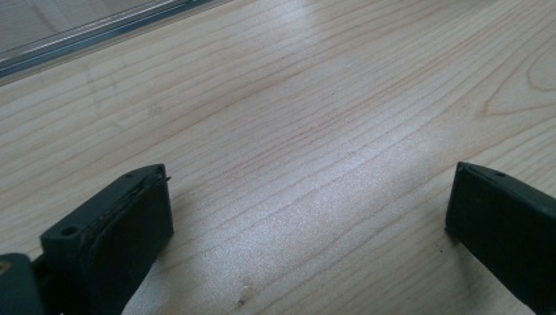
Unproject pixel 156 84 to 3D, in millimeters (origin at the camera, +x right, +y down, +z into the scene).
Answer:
(-53, -32, 124)

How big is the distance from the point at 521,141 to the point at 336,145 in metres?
0.072

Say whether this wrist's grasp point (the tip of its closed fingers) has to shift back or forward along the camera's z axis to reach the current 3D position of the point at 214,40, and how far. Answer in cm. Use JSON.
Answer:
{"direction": "forward", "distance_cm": 2.2}

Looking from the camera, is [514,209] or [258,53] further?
[258,53]

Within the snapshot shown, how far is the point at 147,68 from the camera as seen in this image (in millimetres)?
128

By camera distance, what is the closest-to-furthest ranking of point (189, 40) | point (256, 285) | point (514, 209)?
point (514, 209), point (256, 285), point (189, 40)

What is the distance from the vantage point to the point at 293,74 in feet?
0.413

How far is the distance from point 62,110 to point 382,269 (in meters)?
0.138

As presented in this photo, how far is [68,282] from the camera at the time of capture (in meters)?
0.053

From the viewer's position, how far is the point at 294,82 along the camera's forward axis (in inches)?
4.87

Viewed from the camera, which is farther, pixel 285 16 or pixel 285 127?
pixel 285 16

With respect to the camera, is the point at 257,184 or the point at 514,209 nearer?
the point at 514,209

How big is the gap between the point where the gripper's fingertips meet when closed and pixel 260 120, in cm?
2.8

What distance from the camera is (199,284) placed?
8.9cm

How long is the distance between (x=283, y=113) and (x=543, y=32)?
0.437 feet

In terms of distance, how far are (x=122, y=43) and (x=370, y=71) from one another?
0.383 feet

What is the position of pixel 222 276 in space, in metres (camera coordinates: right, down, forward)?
(-0.018, 0.037, 0.090)

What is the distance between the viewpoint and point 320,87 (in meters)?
0.122

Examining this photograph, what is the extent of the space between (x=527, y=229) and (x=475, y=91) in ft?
0.256

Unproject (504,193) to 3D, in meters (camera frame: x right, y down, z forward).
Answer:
(0.055, 0.009, 0.069)

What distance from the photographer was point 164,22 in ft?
0.460

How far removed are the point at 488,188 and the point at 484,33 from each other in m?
0.103

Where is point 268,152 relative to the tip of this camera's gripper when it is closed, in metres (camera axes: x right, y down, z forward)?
(-0.013, -0.009, -0.005)

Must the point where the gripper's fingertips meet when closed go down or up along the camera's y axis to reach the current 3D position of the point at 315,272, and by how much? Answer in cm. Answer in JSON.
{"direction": "down", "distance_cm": 2.9}

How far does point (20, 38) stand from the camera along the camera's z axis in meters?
0.137

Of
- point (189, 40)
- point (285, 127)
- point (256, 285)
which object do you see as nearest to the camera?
point (256, 285)

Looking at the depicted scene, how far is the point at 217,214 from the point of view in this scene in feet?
0.323
